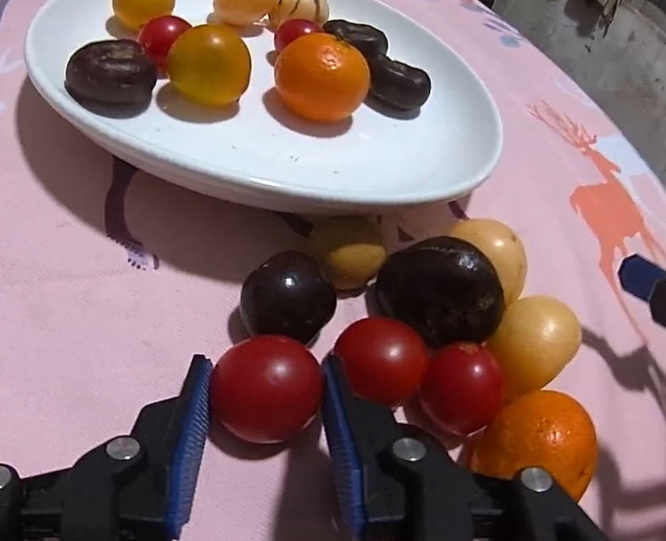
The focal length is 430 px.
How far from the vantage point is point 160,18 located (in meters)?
0.171

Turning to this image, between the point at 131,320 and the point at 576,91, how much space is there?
0.536 meters

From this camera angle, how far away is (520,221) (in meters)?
0.234

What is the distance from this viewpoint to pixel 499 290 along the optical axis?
0.139m

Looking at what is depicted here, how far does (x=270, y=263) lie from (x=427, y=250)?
0.052 meters

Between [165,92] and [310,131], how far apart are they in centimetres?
7.2

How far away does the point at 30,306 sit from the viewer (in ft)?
0.367

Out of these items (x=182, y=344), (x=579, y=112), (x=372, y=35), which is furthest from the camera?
(x=579, y=112)

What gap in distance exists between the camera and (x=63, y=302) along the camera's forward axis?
118 millimetres

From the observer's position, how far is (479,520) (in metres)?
0.070

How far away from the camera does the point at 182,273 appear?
0.464 ft

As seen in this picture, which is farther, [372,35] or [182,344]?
[372,35]

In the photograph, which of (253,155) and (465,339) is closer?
(465,339)

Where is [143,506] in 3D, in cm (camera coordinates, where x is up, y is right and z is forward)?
(-4.3, -3.2, 6.2)

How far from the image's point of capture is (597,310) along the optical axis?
0.710 feet

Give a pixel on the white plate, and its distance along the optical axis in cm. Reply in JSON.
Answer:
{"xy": [411, 176], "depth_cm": 19.9}

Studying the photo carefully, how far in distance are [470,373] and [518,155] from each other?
21.2 centimetres

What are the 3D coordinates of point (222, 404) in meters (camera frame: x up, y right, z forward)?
(-0.036, -0.028, 0.106)
